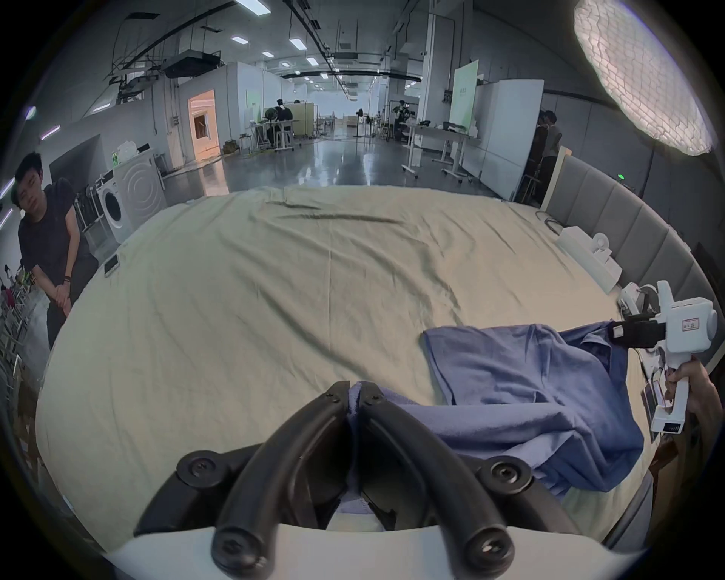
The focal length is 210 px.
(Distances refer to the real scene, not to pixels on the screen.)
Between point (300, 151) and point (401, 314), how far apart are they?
16.243ft

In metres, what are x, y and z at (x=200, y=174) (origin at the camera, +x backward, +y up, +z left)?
(-3.350, 2.557, 3.538)

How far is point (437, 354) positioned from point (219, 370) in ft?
0.958

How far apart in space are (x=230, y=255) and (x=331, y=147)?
195.97 inches

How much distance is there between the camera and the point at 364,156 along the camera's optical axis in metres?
3.558

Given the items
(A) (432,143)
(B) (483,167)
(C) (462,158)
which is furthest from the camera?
(A) (432,143)

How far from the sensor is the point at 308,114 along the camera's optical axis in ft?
15.497

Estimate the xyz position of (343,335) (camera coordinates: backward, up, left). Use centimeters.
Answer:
(-28.4, -6.0, 2.5)

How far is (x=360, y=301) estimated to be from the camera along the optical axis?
32.9cm

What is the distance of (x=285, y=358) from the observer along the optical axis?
254 mm

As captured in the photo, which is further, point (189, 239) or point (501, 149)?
point (501, 149)

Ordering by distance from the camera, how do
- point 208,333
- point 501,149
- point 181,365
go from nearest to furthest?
1. point 181,365
2. point 208,333
3. point 501,149

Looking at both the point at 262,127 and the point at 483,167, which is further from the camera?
the point at 262,127

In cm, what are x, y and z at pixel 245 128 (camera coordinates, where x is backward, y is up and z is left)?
(-446.2, 477.3, 343.3)

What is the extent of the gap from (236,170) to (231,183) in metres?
0.934

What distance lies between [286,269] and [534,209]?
117.9cm

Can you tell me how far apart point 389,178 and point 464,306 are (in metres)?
2.711

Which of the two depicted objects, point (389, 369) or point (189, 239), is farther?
point (189, 239)

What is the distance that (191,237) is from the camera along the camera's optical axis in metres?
0.465

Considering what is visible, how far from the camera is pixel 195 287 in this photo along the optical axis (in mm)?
331

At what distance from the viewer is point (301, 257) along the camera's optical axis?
1.313ft

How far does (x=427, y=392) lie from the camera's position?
0.231 meters

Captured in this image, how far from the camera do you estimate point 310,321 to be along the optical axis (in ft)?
0.973
